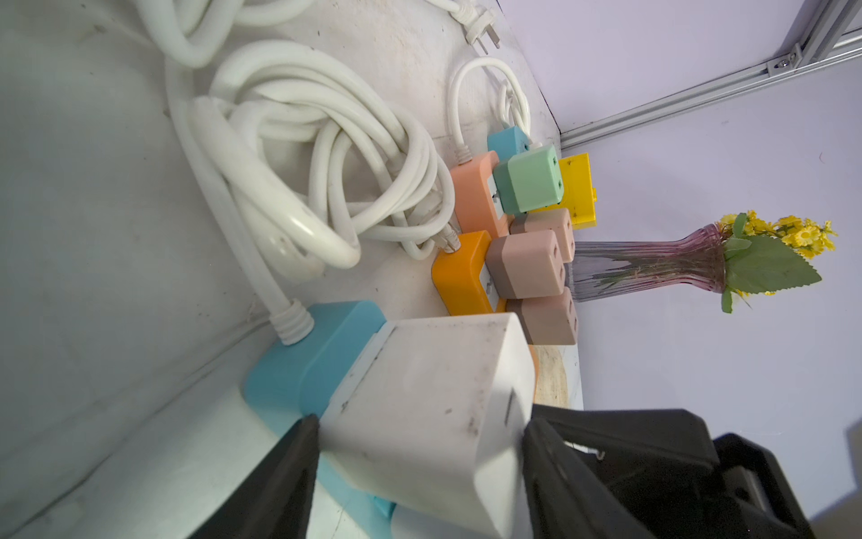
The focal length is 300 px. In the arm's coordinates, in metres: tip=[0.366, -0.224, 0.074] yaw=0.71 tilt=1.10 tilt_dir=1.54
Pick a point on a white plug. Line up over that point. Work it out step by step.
White plug: pixel (420, 373)
Where the gripper would land: (424, 436)
Error right in the picture ≈ -0.008 m
Error up in the picture ≈ 0.019 m
Picture right, in the arm's axes = (cos(yaw), sin(yaw)) = (cos(0.71), sin(0.71)) = (0.758, 0.652)
Picture up, in the arm's axes = (-sin(yaw), cos(yaw)) = (-0.652, 0.758)
Move = error right × picture right + error up × picture up = -0.008 × (0.758, 0.652) + 0.019 × (-0.652, 0.758) = (-0.018, 0.009) m
Goal = tip + move = (0.366, -0.224) + (-0.018, 0.009) = (0.348, -0.215) m
Length of the move = √((-0.018)² + 0.009²) = 0.02012 m
Lined up already (within 0.02 m)? 0.02012 ≥ 0.02, so no
